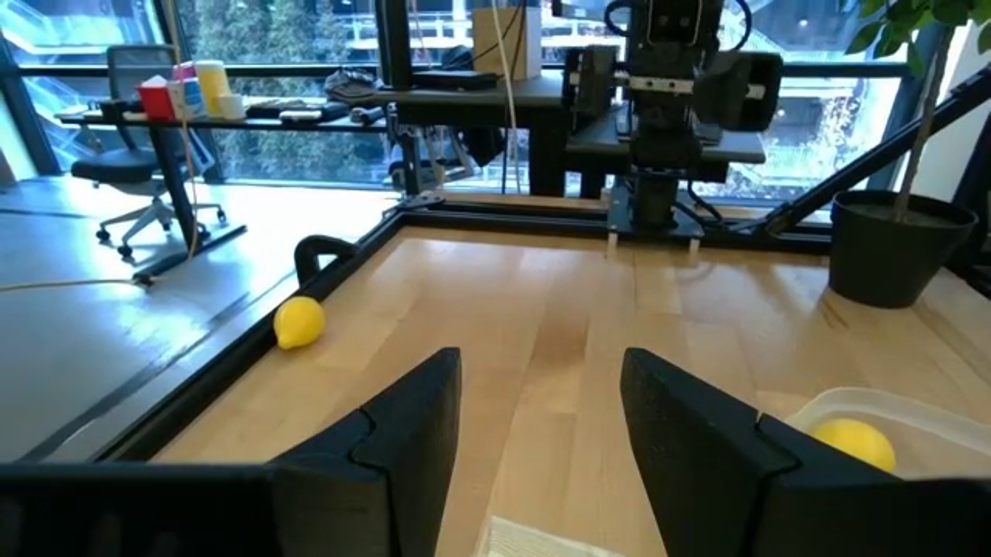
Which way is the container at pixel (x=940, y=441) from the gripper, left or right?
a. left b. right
b
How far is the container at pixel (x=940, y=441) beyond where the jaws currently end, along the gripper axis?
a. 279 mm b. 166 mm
b
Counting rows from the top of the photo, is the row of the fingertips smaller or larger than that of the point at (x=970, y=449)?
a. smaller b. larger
a
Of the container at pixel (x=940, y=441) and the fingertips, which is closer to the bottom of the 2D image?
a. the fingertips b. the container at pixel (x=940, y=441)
b
